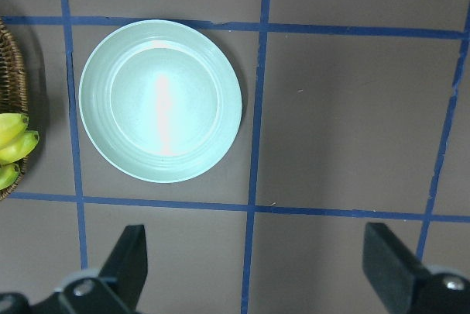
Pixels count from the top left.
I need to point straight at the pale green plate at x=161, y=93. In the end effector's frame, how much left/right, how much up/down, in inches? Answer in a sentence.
The sideways and vertical offset from the gripper's axis to the pale green plate at x=161, y=93 is 4.0 inches to the left and 1.5 inches up.
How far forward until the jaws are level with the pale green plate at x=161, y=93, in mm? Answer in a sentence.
The remaining forward travel before the fingers are even with the pale green plate at x=161, y=93 is 303 millimetres.
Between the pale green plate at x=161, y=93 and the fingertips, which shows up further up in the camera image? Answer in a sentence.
In the camera image, the pale green plate at x=161, y=93 appears further up.
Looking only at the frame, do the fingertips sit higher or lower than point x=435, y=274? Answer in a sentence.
The fingertips are higher in the frame.
